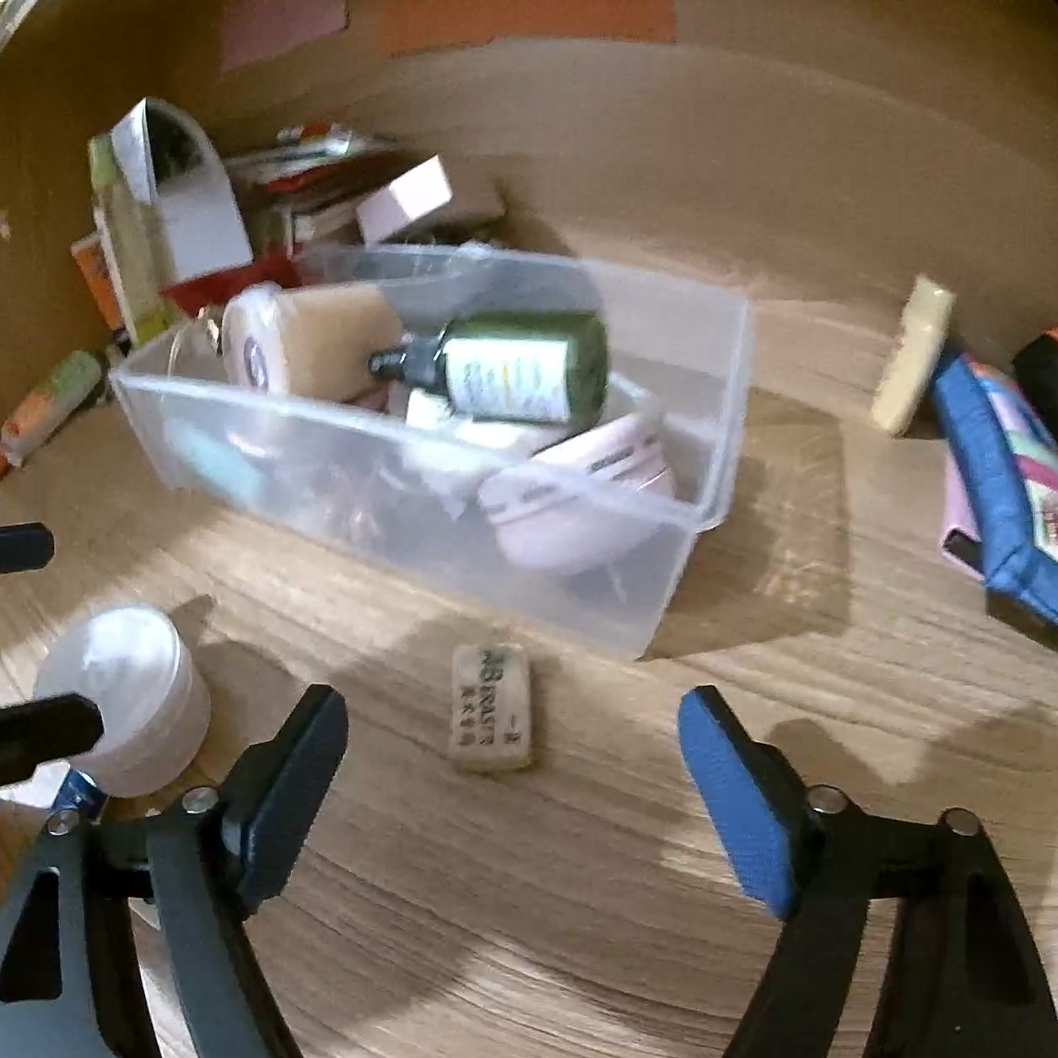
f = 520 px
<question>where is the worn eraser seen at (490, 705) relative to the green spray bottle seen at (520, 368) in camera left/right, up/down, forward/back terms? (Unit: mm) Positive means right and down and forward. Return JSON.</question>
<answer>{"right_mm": -9, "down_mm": 105, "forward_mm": -10}</answer>
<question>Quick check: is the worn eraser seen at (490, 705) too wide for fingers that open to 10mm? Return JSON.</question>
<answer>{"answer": true}</answer>
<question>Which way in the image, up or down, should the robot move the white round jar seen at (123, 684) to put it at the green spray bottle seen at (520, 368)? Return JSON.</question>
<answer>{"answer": "up"}</answer>
